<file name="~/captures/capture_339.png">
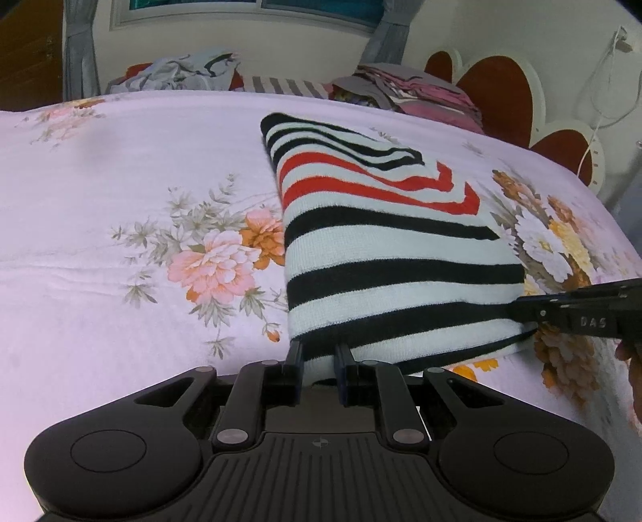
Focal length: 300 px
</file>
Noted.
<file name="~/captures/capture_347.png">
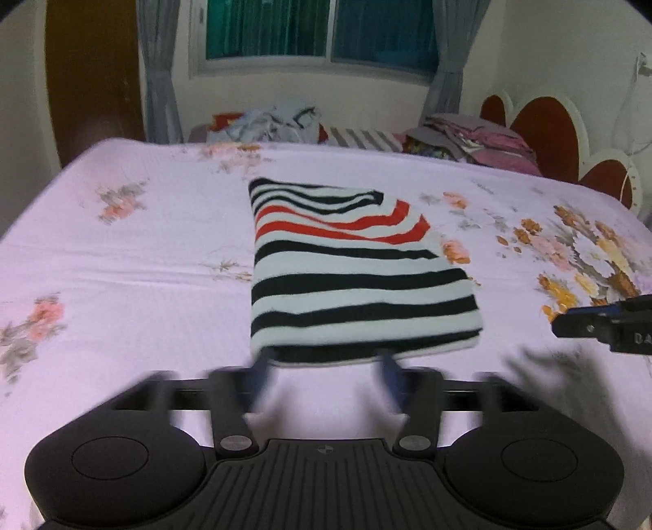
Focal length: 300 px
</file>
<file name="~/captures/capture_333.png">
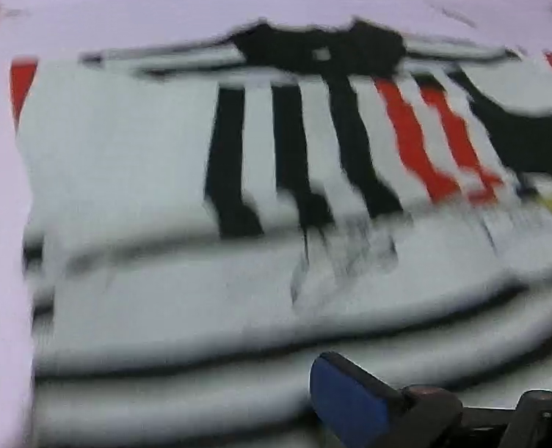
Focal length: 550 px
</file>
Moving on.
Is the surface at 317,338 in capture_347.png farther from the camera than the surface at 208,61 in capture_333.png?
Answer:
no
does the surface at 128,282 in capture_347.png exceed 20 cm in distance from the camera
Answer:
yes
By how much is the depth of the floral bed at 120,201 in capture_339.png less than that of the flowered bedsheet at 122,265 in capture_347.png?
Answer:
8.5 cm
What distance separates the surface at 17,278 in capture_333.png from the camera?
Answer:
22.0 cm
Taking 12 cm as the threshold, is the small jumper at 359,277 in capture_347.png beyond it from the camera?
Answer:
yes
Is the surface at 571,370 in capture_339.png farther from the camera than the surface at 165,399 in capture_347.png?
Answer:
yes
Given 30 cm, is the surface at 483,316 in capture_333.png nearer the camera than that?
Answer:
yes
